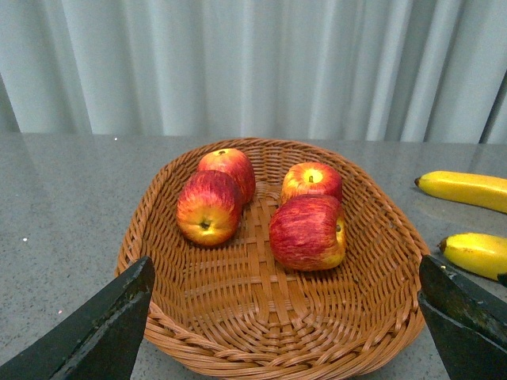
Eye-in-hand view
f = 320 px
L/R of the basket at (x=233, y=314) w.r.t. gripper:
Left.
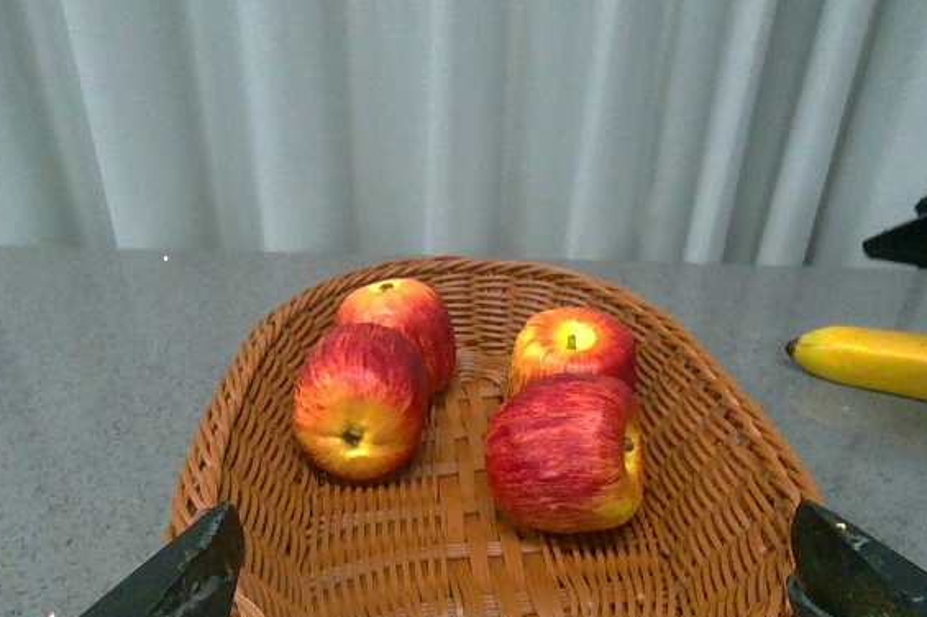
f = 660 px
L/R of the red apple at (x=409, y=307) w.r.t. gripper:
Left.
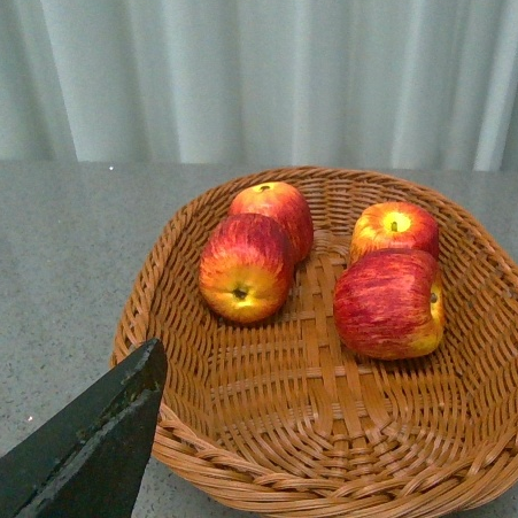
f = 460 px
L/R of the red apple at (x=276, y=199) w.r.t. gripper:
Left.
